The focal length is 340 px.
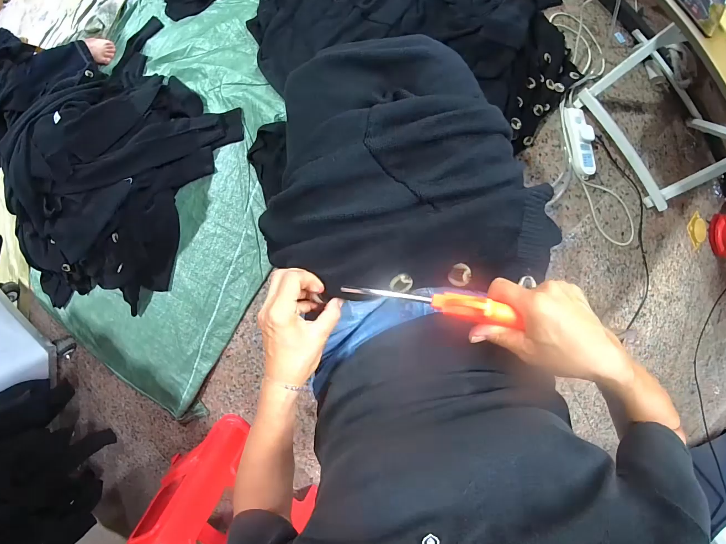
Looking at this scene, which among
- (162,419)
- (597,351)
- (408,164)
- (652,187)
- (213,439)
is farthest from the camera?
(162,419)

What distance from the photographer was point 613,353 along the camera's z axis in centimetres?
22.1

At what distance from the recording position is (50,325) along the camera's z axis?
85.2cm

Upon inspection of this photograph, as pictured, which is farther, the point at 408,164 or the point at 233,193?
the point at 233,193

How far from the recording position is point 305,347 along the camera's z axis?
342 mm

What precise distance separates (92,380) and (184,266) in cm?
62.0

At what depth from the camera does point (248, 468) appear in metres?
0.323

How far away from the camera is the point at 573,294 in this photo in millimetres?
254

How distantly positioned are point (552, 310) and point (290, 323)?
9.67 inches

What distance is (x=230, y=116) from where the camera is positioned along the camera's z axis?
710mm

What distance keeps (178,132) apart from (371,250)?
613mm

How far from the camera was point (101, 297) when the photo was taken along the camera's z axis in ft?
2.672

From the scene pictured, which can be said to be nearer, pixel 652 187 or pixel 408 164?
pixel 408 164

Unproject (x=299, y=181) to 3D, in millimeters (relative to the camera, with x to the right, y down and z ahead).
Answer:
(-68, -99, 357)

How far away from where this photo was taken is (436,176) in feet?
1.077

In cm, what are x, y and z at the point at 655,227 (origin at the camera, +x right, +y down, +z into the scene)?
(81.0, -14.2, 66.9)

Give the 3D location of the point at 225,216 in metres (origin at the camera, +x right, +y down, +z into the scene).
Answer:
(-0.329, -0.139, 0.769)

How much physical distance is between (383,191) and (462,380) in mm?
202

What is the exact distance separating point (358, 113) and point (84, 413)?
1359 mm

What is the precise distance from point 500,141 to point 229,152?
641 mm

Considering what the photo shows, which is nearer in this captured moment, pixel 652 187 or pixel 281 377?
pixel 281 377

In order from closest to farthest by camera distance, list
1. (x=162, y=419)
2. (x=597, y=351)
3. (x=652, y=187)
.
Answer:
1. (x=597, y=351)
2. (x=652, y=187)
3. (x=162, y=419)

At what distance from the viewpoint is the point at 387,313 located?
1.243 feet
